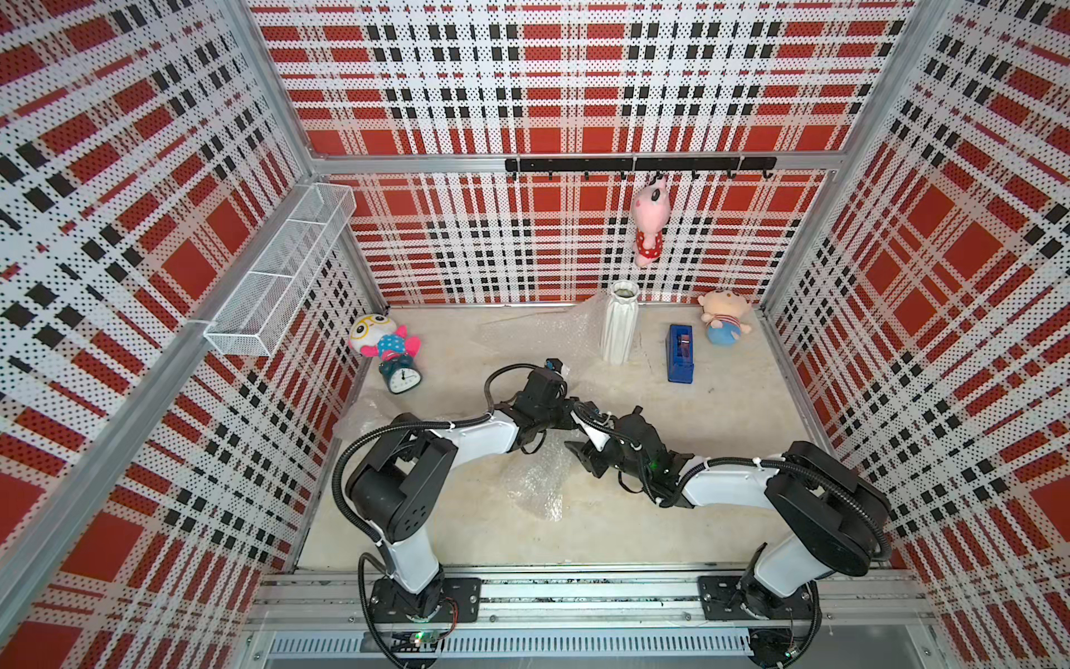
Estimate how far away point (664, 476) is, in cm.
67.2
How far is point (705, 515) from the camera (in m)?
0.85
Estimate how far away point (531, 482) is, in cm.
80.7
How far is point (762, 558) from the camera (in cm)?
64.0
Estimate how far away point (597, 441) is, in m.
0.77
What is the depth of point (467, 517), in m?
0.85
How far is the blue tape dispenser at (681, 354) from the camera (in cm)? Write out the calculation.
Real size ≈ 15.4 cm
Opposite edges: (681, 325), (681, 382)
Size in pixels = 382 - 325 = 57 px
Focal length ≈ 410 px
Distance = focal length * real size / size in pixels = 410 * 15.4 / 57 = 110.8 cm
